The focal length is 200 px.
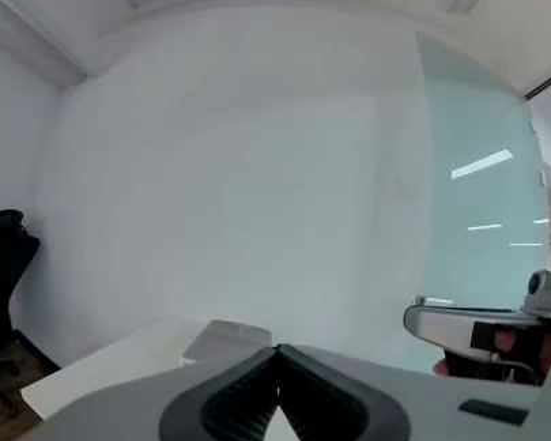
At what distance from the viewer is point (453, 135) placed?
727mm

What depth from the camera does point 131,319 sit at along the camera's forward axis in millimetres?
730

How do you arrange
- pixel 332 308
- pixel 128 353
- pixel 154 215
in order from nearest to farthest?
pixel 128 353
pixel 332 308
pixel 154 215

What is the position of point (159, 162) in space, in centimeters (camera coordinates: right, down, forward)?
(-50.0, -26.3, 82.6)

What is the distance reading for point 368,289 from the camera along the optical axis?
0.690m

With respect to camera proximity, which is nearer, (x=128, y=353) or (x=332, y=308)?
(x=128, y=353)

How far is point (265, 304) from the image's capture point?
0.710 metres

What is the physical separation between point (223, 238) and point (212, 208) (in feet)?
0.411

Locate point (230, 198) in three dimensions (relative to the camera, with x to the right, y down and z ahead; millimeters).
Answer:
(-171, -88, 779)

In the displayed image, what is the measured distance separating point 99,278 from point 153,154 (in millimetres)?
630

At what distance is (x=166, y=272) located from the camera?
750 millimetres

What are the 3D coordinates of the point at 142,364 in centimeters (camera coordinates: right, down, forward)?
(-34.1, 35.4, 38.7)

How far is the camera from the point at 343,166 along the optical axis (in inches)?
30.24

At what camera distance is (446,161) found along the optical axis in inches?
28.28

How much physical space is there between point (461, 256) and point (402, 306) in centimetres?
33.4

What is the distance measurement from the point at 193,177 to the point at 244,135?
10.44 inches

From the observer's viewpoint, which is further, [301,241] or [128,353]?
[301,241]

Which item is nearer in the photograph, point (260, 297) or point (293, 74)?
point (260, 297)

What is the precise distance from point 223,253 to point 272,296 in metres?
0.241

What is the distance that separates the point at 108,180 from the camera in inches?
32.97

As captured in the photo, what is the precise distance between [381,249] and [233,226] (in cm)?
56.1

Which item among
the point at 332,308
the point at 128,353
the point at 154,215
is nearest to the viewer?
the point at 128,353

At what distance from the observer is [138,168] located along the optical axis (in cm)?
83.1
